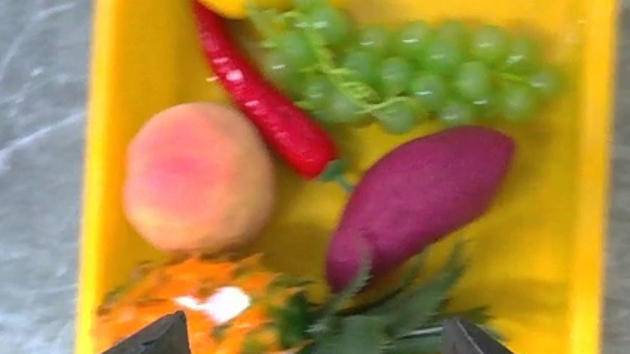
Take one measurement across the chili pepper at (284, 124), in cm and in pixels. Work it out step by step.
Real size ≈ 11.2 cm
Edges: (196, 26), (334, 179)
Size in pixels = √((334 − 196)² + (179 − 26)²) = 206 px
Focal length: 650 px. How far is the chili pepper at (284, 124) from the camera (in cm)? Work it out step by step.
Depth = focal length × real size / size in pixels = 650 × 11.2 / 206 = 35.3 cm
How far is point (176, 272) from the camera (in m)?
0.30
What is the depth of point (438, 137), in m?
0.30
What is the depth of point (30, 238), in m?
0.40
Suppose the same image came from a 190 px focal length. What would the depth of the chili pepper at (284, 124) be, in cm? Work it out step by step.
Depth = focal length × real size / size in pixels = 190 × 11.2 / 206 = 10.3 cm
